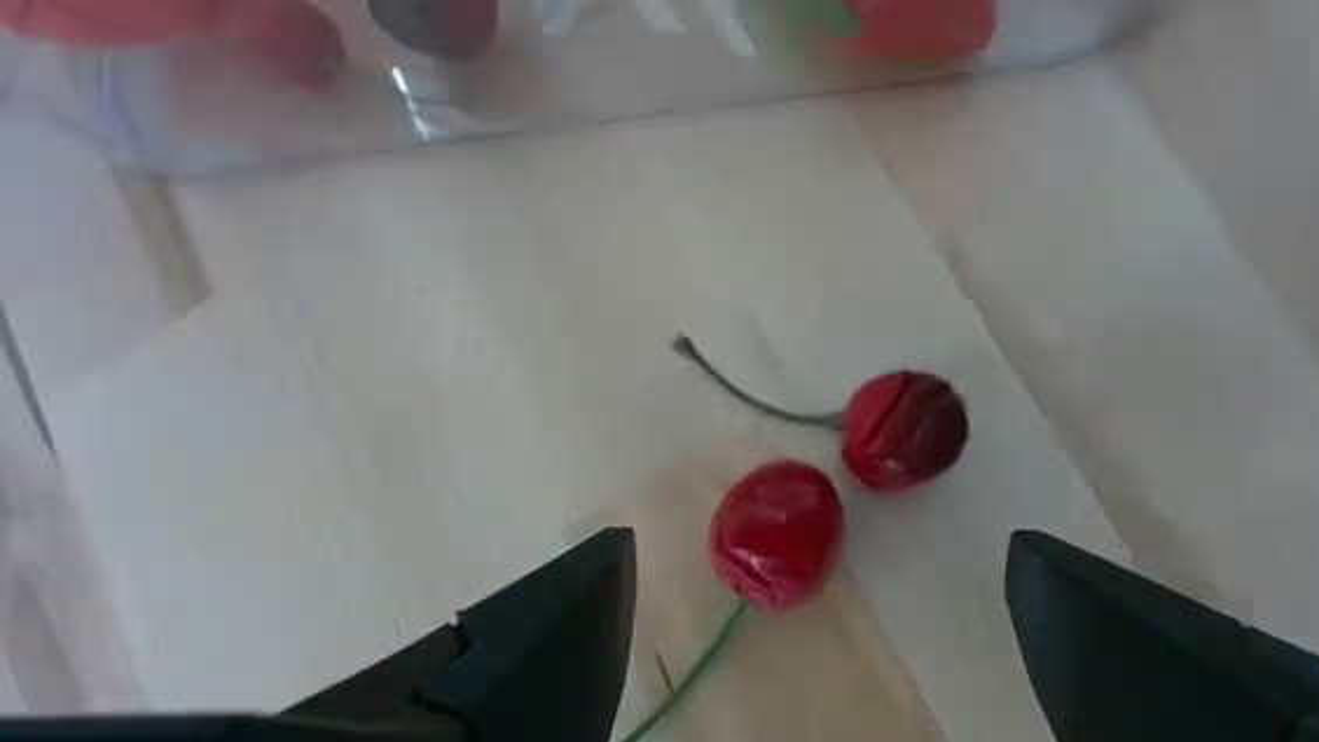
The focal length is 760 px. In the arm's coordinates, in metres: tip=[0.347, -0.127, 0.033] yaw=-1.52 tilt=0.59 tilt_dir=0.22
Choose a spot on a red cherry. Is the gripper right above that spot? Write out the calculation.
Red cherry: at (777, 523)
Spot straight below the gripper: (826, 565)
Error right in the picture ≈ -0.007 m
Error up in the picture ≈ 0.006 m
Picture right, in the arm's axes = (cos(yaw), sin(yaw)) = (cos(-1.52), sin(-1.52)) = (0.051, -0.999)
Picture up, in the arm's axes = (-sin(yaw), cos(yaw)) = (0.999, 0.051)
Move = error right * picture right + error up * picture up = -0.007 * (0.051, -0.999) + 0.006 * (0.999, 0.051) = (0.006, 0.007) m
New position = tip + move = (0.347, -0.127) + (0.006, 0.007) = (0.353, -0.120) m
Distance to move = sqrt(0.006^2 + 0.007^2) = 0.009 m
Lined up (within 0.02 m)? 0.009 < 0.02, so yes
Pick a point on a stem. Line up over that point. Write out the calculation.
Stem: at (709, 656)
Spot straight below the gripper: (826, 565)
Error right in the picture ≈ -0.022 m
Error up in the picture ≈ -0.015 m
Picture right, in the arm's axes = (cos(yaw), sin(yaw)) = (cos(-1.52), sin(-1.52)) = (0.051, -0.999)
Picture up, in the arm's axes = (-sin(yaw), cos(yaw)) = (0.999, 0.051)
Move = error right * picture right + error up * picture up = -0.022 * (0.051, -0.999) + (-0.015) * (0.999, 0.051) = (-0.016, 0.021) m
New position = tip + move = (0.347, -0.127) + (-0.016, 0.021) = (0.331, -0.106) m
Distance to move = sqrt((-0.016)^2 + 0.021^2) = 0.026 m
Lined up already (within 0.02 m)? 0.026 >= 0.02, so no
